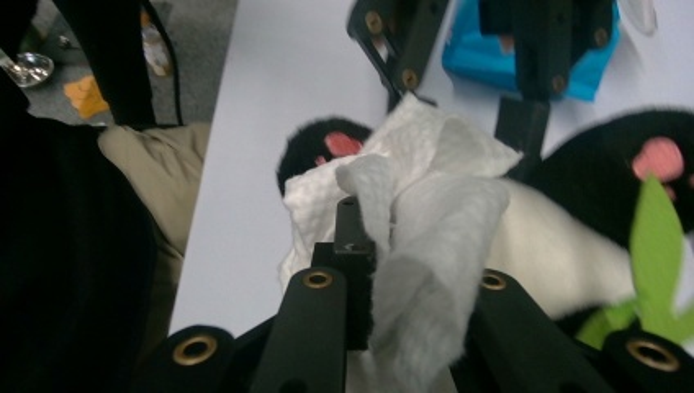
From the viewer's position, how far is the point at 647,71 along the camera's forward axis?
331 millimetres

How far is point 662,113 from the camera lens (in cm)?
11.5

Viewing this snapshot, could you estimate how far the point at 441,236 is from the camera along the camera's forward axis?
7.2 centimetres

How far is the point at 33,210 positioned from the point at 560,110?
1.327 ft

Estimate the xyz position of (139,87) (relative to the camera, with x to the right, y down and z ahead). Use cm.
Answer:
(-27.8, -14.6, 47.6)

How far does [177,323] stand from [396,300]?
16.8 centimetres

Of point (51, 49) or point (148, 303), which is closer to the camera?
point (148, 303)

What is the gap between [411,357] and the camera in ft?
0.213

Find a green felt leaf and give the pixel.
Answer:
(653, 238)

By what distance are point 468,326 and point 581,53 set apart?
136 mm

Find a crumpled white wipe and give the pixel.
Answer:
(426, 203)

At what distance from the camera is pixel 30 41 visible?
42.58 inches

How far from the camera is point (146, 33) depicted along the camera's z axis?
40.25 inches

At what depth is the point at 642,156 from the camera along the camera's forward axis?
0.115m

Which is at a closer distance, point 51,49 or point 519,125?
point 519,125

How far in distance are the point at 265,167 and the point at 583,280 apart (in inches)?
7.57

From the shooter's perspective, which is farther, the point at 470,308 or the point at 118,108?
the point at 118,108

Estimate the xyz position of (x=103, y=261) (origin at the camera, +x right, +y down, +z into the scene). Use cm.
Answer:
(-18.0, 4.8, 26.1)

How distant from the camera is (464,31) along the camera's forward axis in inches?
10.64
